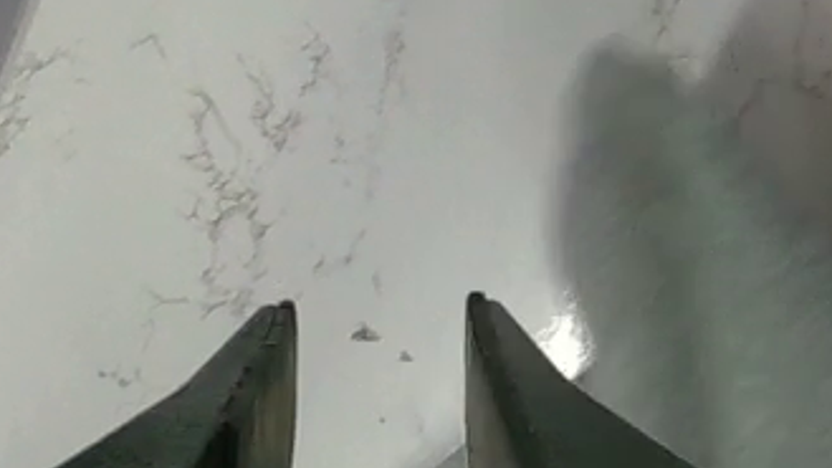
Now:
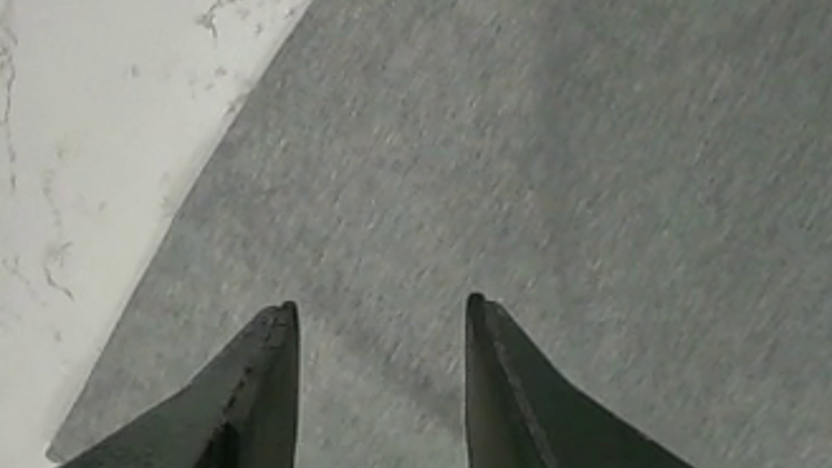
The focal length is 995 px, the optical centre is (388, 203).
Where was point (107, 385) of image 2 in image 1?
out of view
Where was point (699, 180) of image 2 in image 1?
out of view
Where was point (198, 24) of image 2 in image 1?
out of view
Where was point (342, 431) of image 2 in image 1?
out of view
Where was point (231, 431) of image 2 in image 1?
on the gripper
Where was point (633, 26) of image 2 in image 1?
out of view
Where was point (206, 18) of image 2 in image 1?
out of view
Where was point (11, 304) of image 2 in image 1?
out of view
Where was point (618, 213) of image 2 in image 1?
out of view
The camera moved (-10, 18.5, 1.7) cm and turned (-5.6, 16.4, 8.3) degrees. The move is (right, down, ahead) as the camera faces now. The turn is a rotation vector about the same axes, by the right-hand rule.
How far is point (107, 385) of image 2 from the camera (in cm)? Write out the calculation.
In image 1: out of view, so can't triangulate
Estimated depth ≈ 35.6 cm
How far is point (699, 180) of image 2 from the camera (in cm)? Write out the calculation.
In image 1: out of view, so can't triangulate
Estimated depth ≈ 30.6 cm
